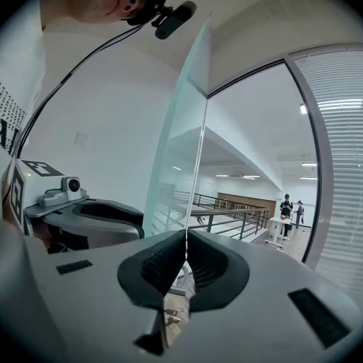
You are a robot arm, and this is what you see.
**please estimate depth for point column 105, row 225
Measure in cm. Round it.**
9 cm.

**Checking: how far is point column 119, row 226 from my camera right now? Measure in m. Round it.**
0.09 m.

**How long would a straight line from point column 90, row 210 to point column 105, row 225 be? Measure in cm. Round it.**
6 cm.

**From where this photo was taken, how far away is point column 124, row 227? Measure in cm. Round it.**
10 cm.

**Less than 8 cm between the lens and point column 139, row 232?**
No.

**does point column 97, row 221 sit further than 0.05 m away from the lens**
Yes.

